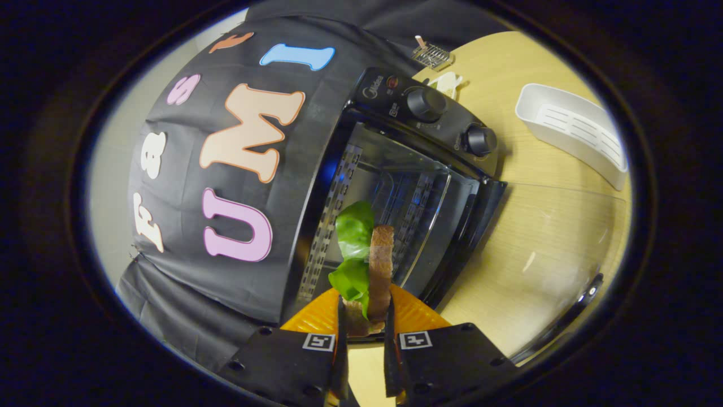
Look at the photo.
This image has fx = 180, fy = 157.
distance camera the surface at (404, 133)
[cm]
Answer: 12.2 centimetres
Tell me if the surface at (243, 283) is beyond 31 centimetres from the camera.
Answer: Yes
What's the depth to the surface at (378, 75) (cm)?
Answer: 9.9 centimetres
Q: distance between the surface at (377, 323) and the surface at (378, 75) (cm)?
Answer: 19.1 centimetres
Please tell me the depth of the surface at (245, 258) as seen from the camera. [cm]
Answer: 59.0 centimetres
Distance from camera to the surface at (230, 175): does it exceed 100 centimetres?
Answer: No
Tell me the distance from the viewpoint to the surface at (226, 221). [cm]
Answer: 53.1 centimetres
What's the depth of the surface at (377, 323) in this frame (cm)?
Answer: 9.4 centimetres
